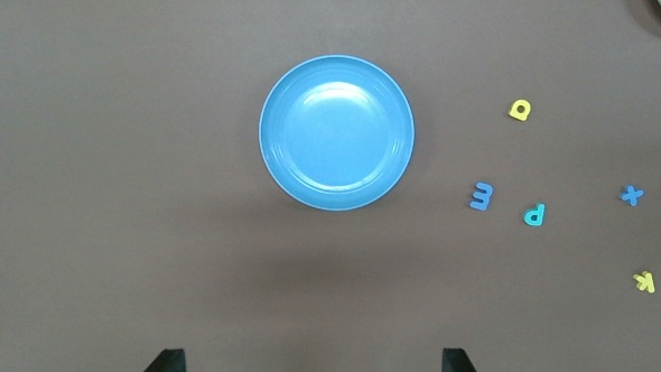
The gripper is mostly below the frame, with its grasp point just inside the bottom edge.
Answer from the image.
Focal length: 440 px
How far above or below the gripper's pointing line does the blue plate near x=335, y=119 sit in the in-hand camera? Up: 12.4 cm.
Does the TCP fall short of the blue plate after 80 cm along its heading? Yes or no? No.
